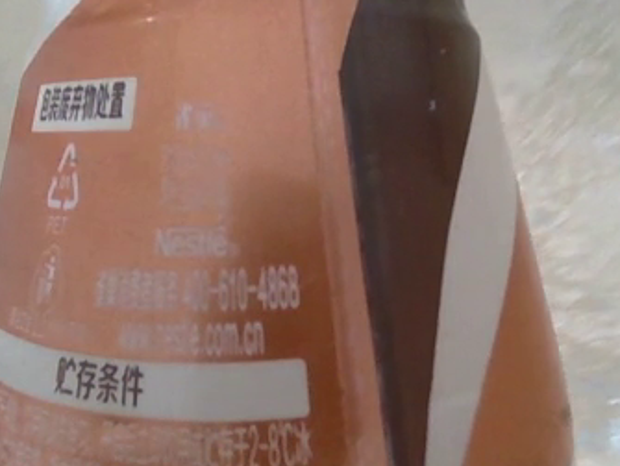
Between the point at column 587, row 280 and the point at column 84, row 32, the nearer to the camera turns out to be the point at column 84, row 32.
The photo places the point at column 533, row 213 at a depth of 270 mm.
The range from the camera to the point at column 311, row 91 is 46 mm.
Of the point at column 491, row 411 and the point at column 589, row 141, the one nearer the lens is the point at column 491, row 411.
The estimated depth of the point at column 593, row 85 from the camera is 266 mm.
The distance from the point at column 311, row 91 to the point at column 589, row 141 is 241 mm.
